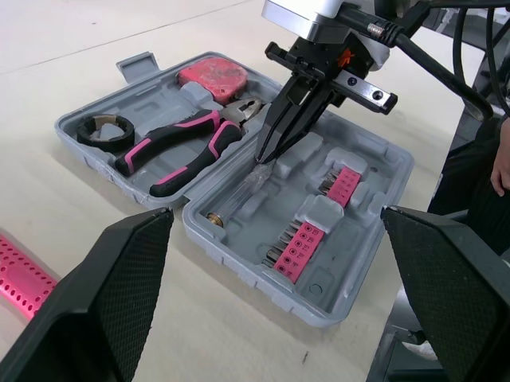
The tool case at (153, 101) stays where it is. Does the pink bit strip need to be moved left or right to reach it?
left
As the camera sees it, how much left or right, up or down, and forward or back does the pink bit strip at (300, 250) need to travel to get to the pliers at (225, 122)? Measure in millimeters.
left by 53, up by 97 and forward by 71
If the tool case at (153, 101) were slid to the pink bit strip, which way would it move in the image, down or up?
down
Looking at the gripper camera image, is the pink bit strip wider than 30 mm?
no
